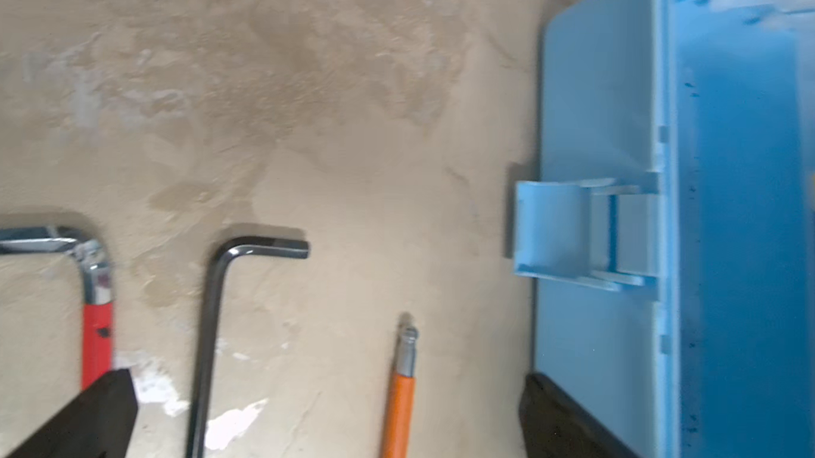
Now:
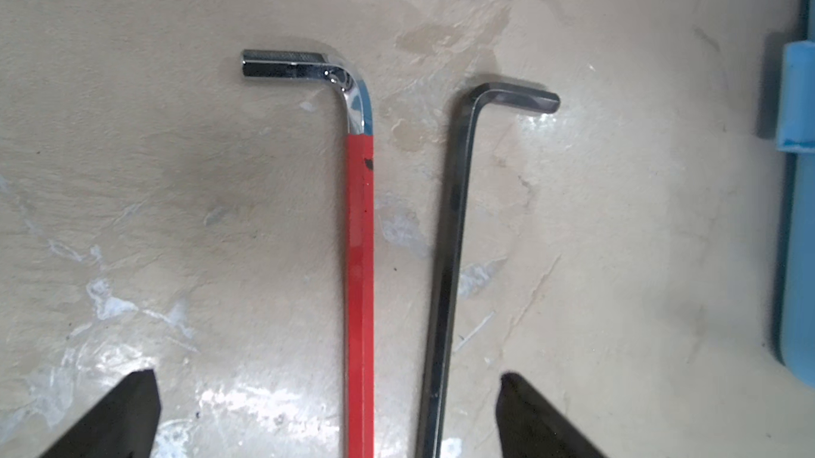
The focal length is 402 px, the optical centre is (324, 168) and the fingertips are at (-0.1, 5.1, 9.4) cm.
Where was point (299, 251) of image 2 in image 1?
[34, 424]
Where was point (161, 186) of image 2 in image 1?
out of view
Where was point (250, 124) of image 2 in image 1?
out of view
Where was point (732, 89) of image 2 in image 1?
[481, 217]
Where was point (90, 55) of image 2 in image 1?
out of view
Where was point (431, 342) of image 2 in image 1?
out of view
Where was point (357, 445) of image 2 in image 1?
out of view
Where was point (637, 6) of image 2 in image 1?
[391, 152]
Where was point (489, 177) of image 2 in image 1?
[247, 323]
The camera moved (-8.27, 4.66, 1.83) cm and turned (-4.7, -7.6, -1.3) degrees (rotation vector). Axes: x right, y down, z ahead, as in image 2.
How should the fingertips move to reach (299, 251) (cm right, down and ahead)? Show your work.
Same point in image 1: (34, 424)
Lens distortion: small
With the camera's turn undone = (34, 424) rotated by (4.7, 7.6, 1.3) degrees = (114, 357)
Shift in x = 114 - 299 = -185 px
Pixels from centre = 114 - 324 = -210 px
Depth = (focal length * move right - pixels from centre * move ahead) / shift = (402 * (-8.27) - (-210) * 1.83) / (-185) = (-3324.54 - (-384.3)) / (-185) = -2940.24 / (-185) = 15.9 cm
Right of the camera: about -1.0 cm
Down from the camera: about 3.1 cm
Offset = (right, down, depth) - fingertips = (-1.0, 3.1, 15.9) - (-0.1, 5.1, 9.4) = (-0.9, -2.0, 6.5) cm
Between the fingers? no
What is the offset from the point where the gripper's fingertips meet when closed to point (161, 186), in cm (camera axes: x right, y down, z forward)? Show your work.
Same point in image 1: out of view, so can't triangulate
Depth by eye: about 14.9 cm
Right of the camera = (x - centre x) * depth / focal length = (161 - 324) * 14.9 / 402 = -6.0 cm
Down from the camera = (y - centre y) * depth / focal length = (186 - 168) * 14.9 / 402 = 0.7 cm
Offset = (right, down, depth) - fingertips = (-6.0, 0.7, 14.9) - (-0.1, 5.1, 9.4) = (-5.9, -4.4, 5.5) cm
Between the fingers? no
